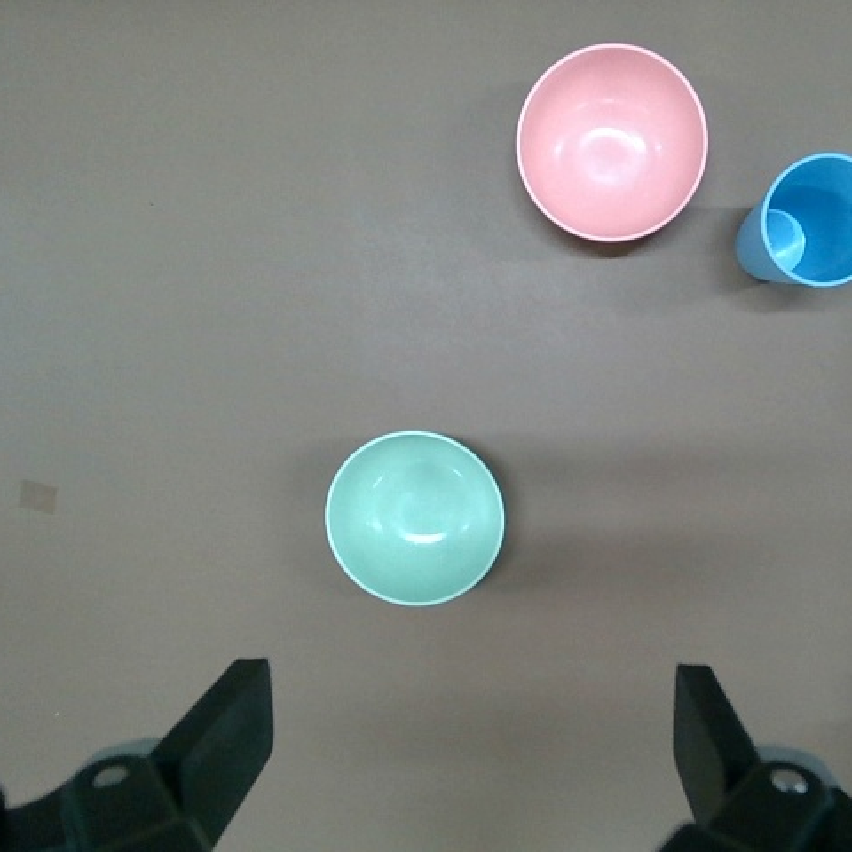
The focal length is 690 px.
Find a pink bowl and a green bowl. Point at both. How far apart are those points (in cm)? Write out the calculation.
Pink bowl: at (613, 137), depth ~ 52.0 cm
Green bowl: at (416, 506), depth ~ 56.4 cm
Offset across the image ~ 32.5 cm
Depth offset = 56.4 - 52.0 = 4.4 cm
Distance = sqrt(offset across the image**2 + depth offset**2) = sqrt(32.5**2 + 4.4**2) = 32.8 cm
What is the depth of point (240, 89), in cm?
53.3
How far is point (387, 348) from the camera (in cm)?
55.5
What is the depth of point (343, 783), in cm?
59.7
